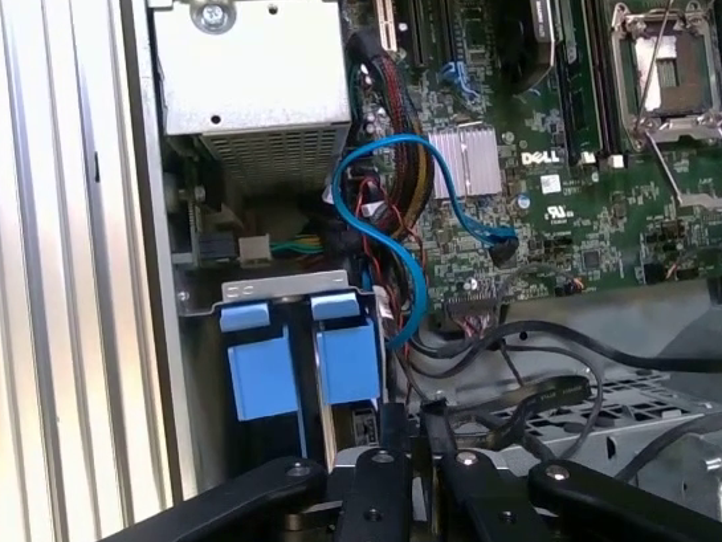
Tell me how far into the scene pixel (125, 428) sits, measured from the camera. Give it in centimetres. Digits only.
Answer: 32.3
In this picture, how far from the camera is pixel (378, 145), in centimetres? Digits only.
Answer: 22.0
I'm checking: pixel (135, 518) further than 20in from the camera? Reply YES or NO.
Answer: NO.
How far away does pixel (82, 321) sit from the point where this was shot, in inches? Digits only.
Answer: 12.7
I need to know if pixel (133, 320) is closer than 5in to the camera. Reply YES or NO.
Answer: NO.
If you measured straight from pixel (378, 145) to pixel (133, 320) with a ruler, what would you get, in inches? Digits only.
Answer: 7.9
